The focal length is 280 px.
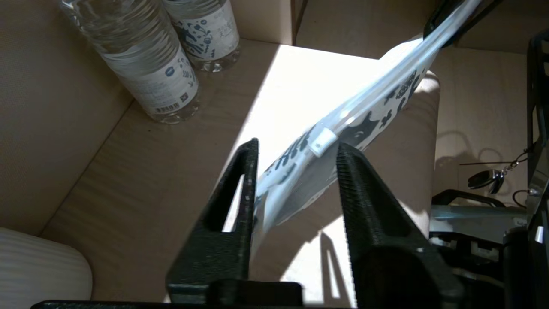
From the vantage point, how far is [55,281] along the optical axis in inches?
8.12

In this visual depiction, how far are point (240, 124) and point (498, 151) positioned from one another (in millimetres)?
1184

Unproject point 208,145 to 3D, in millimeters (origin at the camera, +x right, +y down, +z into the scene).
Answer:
(-70, -14, 304)

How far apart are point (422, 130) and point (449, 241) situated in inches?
25.10

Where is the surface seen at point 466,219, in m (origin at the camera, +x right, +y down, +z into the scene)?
(0.506, 0.160, 0.723)

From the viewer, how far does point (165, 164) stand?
0.297 metres

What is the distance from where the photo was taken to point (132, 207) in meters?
0.277

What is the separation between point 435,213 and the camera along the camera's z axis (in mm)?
744

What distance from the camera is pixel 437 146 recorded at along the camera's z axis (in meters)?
1.107

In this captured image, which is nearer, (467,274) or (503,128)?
(467,274)

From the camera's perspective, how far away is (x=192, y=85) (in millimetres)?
298

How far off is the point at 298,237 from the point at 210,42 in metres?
0.230

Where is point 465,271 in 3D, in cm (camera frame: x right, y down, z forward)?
(49.5, 29.1, 71.0)

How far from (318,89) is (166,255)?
0.780 ft

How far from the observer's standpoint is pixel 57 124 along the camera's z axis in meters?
0.256

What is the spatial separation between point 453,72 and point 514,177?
575mm

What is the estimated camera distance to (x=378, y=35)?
1.405 meters

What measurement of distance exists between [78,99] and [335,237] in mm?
276

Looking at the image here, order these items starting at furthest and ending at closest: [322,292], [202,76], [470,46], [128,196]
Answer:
[470,46] > [202,76] > [128,196] > [322,292]

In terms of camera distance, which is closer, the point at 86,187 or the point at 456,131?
the point at 86,187

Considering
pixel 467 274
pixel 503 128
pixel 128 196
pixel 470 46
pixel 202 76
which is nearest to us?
pixel 128 196

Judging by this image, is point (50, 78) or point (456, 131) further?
point (456, 131)

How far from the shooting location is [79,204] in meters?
0.282
